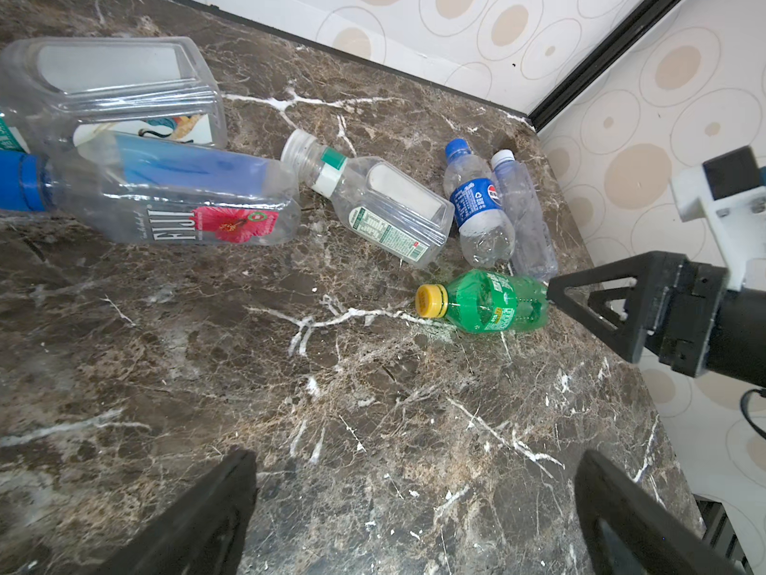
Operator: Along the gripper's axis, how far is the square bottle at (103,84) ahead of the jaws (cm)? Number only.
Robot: 17.2
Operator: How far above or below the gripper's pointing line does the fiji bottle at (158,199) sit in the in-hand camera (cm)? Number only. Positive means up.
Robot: +4.5
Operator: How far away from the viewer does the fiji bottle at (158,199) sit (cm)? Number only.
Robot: 19.5
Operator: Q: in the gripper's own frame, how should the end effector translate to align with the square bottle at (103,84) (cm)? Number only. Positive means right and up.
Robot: -19.1, +10.4
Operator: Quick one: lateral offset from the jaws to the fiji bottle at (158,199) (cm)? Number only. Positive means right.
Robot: -15.3
